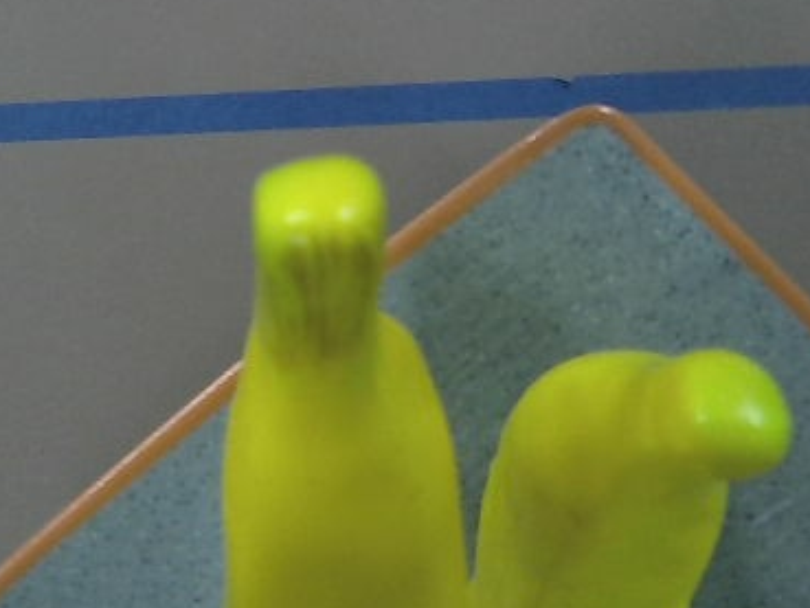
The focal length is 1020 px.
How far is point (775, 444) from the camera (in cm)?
14.1
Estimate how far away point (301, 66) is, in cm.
25.5
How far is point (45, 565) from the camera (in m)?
0.18
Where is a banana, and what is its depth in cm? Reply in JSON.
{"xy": [343, 516], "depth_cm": 14.0}
